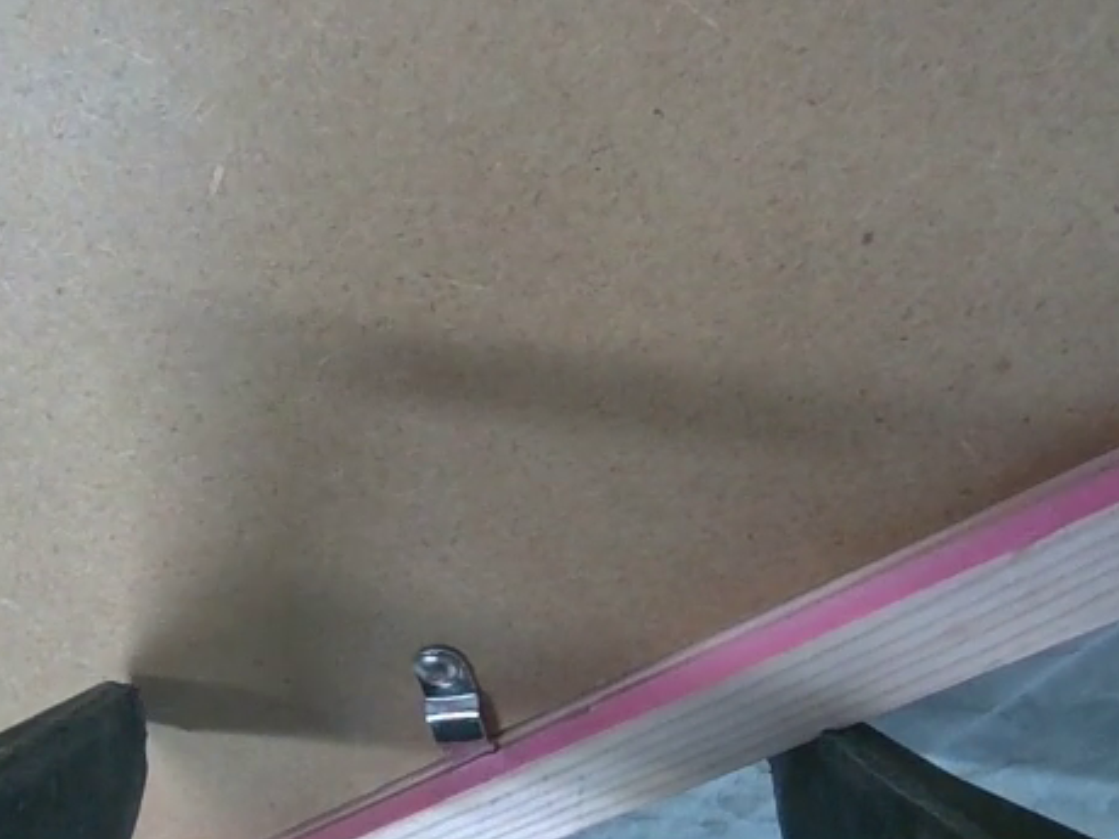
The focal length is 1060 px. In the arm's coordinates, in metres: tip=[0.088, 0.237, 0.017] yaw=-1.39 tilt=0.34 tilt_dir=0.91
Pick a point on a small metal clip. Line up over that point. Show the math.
Small metal clip: at (453, 701)
Going straight down, the gripper lands at: (450, 706)
Error right in the image ≈ 0.002 m
Error up in the image ≈ 0.004 m
Image right, in the arm's axes = (cos(yaw), sin(yaw)) = (cos(-1.39), sin(-1.39)) = (0.180, -0.984)
Image up, in the arm's axes = (-sin(yaw), cos(yaw)) = (0.984, 0.180)
Move = error right × image right + error up × image up = 0.002 × (0.180, -0.984) + 0.004 × (0.984, 0.180) = (0.004, -0.001) m
New position = tip + move = (0.088, 0.237) + (0.004, -0.001) = (0.092, 0.236) m
Distance to move = √(0.004² + (-0.001)²) = 0.004 m
Lined up to begin with (within 0.02 m)? 0.004 < 0.02, so yes
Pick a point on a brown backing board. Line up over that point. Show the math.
Brown backing board: at (52, 346)
Going straight down, the gripper lands at: (450, 706)
Error right in the image ≈ -0.045 m
Error up in the image ≈ 0.052 m
Image right, in the arm's axes = (cos(yaw), sin(yaw)) = (cos(-1.39), sin(-1.39)) = (0.180, -0.984)
Image up, in the arm's axes = (-sin(yaw), cos(yaw)) = (0.984, 0.180)
Move = error right × image right + error up × image up = -0.045 × (0.180, -0.984) + 0.052 × (0.984, 0.180) = (0.043, 0.054) m
New position = tip + move = (0.088, 0.237) + (0.043, 0.054) = (0.131, 0.291) m
Distance to move = √(0.043² + 0.054²) = 0.069 m
Lined up to begin with (within 0.02 m)? 0.069 ≥ 0.02, so no
